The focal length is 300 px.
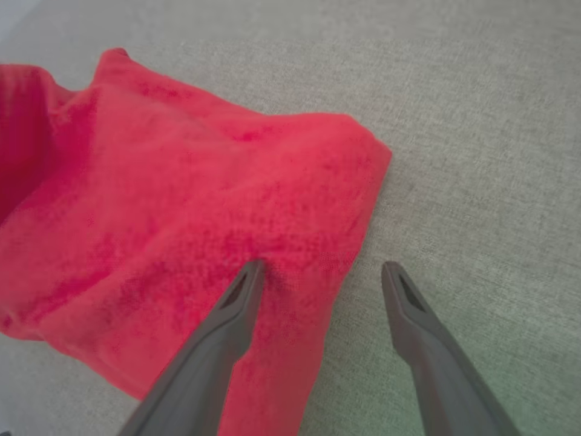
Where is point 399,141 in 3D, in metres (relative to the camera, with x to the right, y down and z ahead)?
(0.055, -0.039, 0.147)

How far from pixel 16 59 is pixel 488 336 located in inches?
20.08

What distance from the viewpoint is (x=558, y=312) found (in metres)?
0.103

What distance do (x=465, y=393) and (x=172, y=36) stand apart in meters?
0.296

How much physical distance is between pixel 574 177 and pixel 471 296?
71mm

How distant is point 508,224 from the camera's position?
11.8 centimetres

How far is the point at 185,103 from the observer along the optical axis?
0.169m

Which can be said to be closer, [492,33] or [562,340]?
[562,340]

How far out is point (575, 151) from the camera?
0.120 m

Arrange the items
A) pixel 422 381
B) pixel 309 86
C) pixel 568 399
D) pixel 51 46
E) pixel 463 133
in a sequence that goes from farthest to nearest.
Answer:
1. pixel 51 46
2. pixel 309 86
3. pixel 463 133
4. pixel 568 399
5. pixel 422 381

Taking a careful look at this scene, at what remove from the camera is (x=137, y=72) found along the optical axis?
0.180 metres

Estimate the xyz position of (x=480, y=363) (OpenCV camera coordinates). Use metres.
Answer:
(0.072, 0.056, 0.106)

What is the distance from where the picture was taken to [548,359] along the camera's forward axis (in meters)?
0.100

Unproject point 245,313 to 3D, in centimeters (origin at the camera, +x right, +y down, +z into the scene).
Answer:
(-1.2, 2.6, 8.3)

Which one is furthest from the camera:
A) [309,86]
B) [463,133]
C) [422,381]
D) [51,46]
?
[51,46]

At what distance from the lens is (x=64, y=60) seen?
11.75 inches

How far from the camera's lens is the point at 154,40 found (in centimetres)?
25.6

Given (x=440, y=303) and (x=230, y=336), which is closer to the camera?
(x=230, y=336)

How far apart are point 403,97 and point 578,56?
0.095m

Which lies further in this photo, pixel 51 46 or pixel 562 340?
pixel 51 46

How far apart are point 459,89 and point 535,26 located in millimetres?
67

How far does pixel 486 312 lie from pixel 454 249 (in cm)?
2.7

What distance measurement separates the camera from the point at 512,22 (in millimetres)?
158
